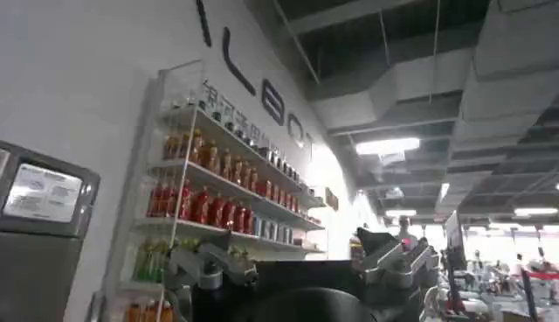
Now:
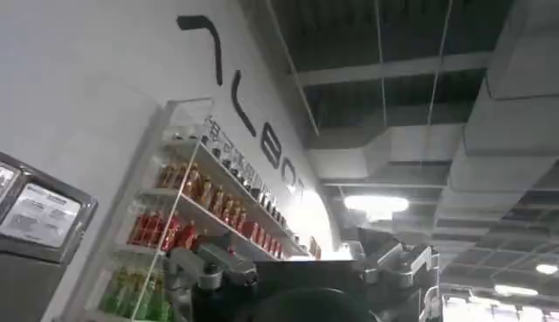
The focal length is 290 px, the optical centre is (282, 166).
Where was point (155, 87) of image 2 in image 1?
[142, 58]
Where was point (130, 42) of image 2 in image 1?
[106, 12]
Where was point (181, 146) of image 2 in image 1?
[180, 115]
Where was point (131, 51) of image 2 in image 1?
[109, 22]
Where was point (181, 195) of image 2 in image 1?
[188, 163]
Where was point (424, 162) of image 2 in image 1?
[433, 96]
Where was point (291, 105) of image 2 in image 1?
[287, 57]
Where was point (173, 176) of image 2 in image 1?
[177, 146]
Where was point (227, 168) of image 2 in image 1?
[231, 131]
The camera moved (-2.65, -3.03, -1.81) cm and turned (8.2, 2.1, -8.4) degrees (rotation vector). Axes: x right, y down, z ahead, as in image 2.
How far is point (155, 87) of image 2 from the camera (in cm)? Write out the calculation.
In image 1: (142, 58)
Lens distortion: small
Without the rotation = (142, 58) rotated by (-8.2, -2.1, 8.4) degrees = (149, 82)
Parallax in x = 149 - 155 = -6 px, too small to triangulate
Depth: about 198.1 cm
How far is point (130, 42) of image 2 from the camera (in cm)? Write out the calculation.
In image 1: (106, 12)
Lens distortion: small
Without the rotation = (106, 12) rotated by (-8.2, -2.1, 8.4) degrees = (124, 36)
Parallax in x = 124 - 130 = -6 px, too small to triangulate
Depth: about 181.5 cm
